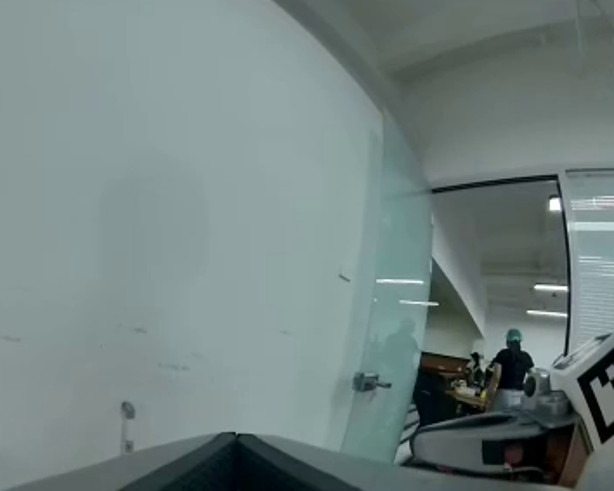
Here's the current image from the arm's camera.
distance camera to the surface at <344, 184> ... 1210 millimetres
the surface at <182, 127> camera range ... 647 millimetres
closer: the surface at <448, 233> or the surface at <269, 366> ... The surface at <269, 366>
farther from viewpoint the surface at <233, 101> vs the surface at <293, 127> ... The surface at <293, 127>
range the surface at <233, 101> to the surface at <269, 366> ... 857 millimetres
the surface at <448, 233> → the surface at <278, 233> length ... 2859 millimetres
